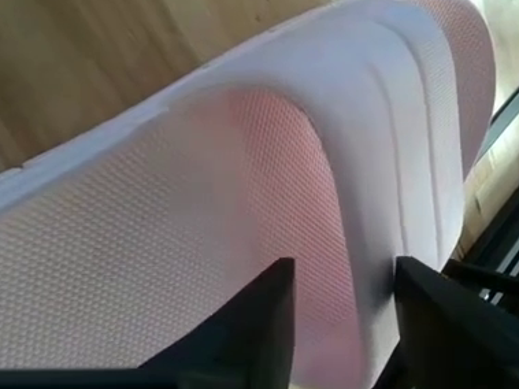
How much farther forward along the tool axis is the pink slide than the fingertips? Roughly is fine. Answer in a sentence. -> I'd say 4 centimetres.
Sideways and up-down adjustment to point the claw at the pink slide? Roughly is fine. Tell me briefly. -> About 1 centimetre left and 2 centimetres up.
